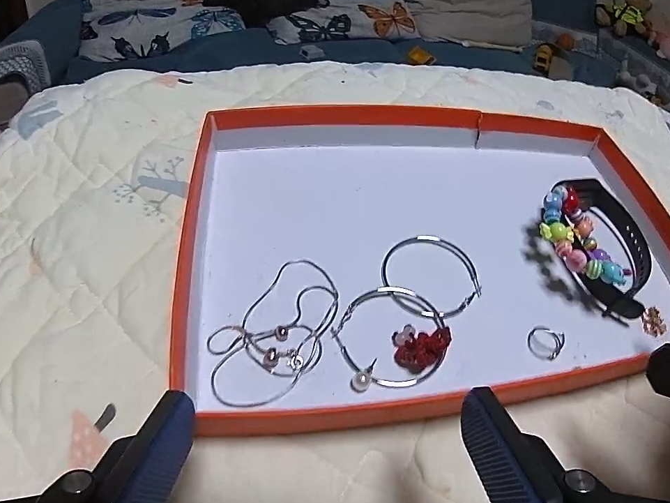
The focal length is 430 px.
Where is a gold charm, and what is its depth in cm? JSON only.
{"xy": [655, 321], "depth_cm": 20.0}
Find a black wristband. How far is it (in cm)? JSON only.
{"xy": [631, 238], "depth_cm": 22.9}
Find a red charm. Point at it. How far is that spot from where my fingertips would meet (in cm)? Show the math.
Where the fingertips would meet: pixel (326, 391), depth ~ 13.1 cm
Red charm: pixel (420, 345), depth ~ 18.2 cm
Forward = object depth - fingertip depth = 18.2 - 13.1 = 5.1 cm
Right of the fingertips ~ 4.1 cm
Down from the fingertips ~ -0.6 cm
Distance = sqrt(forward**2 + right**2 + down**2) = sqrt(5.1**2 + 4.1**2 + (-0.6)**2) = 6.6 cm
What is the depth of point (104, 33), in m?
1.090
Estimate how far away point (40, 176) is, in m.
0.240
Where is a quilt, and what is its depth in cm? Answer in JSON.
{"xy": [61, 282], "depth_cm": 19.6}
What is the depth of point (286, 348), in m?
0.188
